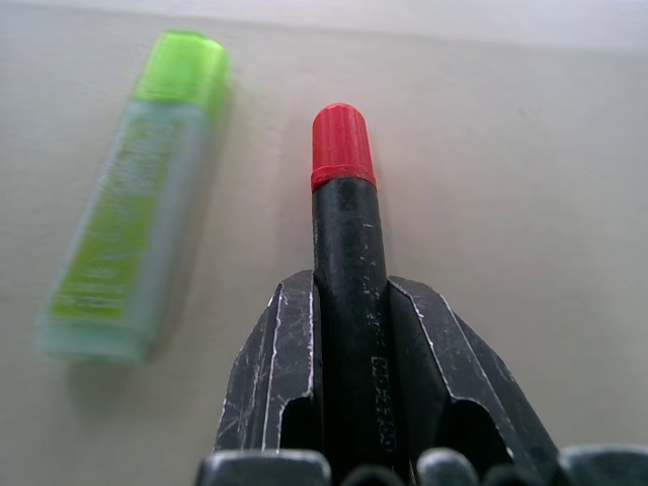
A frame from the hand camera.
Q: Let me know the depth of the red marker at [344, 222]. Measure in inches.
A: around 3.8in
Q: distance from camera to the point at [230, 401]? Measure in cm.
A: around 6.0cm
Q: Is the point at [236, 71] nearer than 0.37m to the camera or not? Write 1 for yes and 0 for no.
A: 1
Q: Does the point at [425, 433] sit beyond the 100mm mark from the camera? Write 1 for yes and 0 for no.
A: 0
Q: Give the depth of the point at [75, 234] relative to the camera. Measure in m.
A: around 0.103m
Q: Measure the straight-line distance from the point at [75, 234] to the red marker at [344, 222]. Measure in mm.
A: around 70mm
